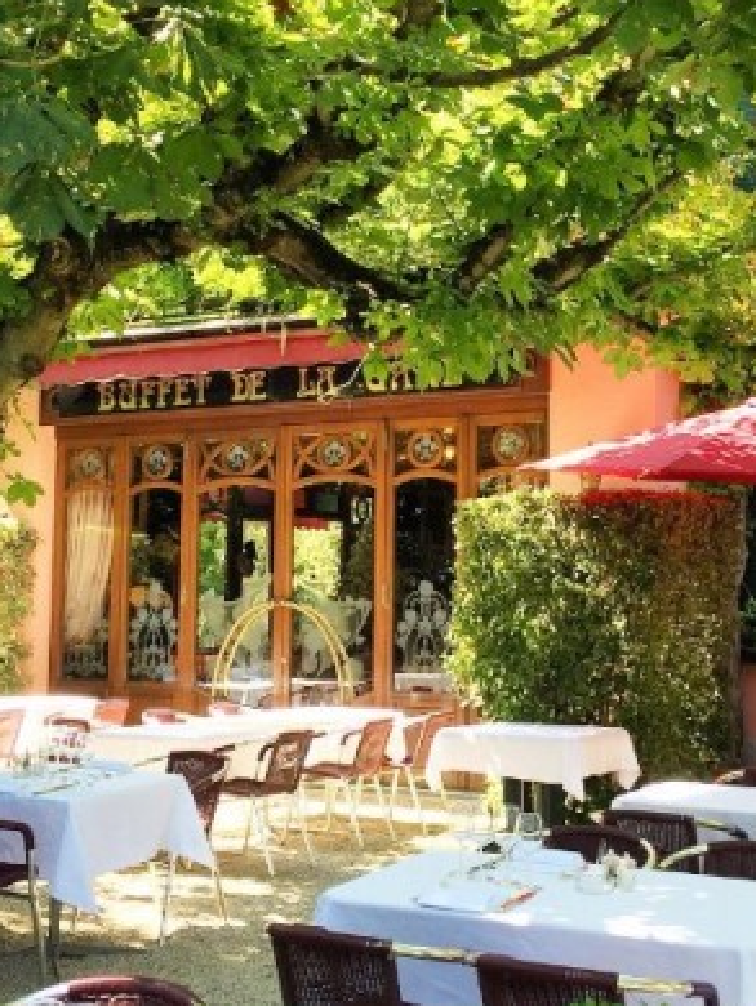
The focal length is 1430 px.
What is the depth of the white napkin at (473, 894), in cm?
466.2
